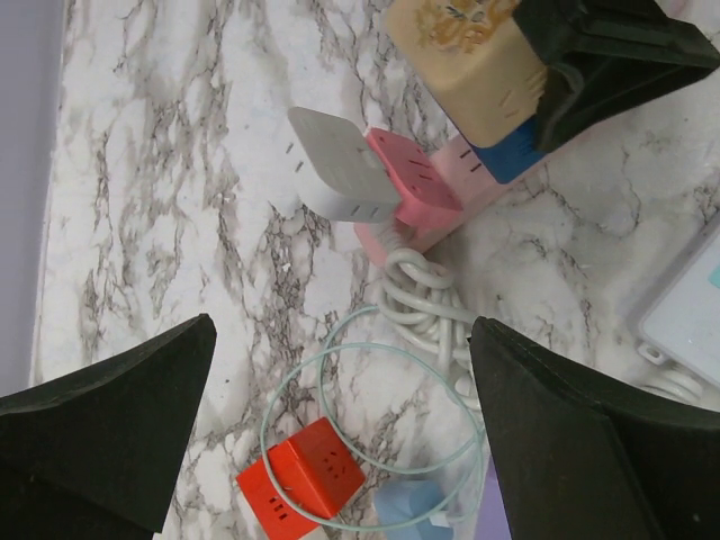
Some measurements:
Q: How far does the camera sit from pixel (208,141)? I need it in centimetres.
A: Around 40 centimetres
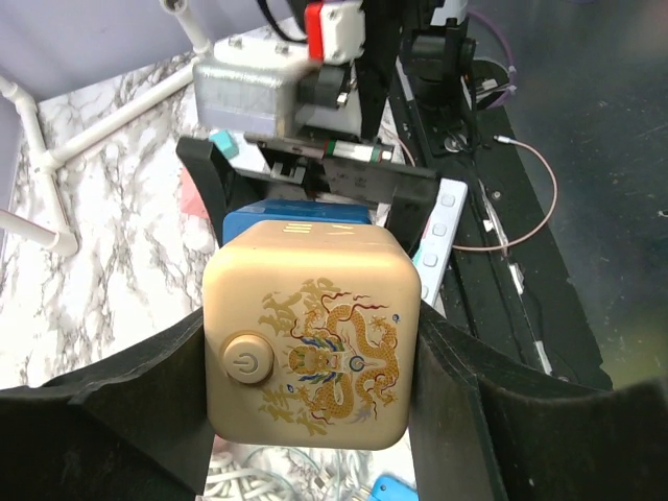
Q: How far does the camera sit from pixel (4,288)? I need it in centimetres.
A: Around 68 centimetres
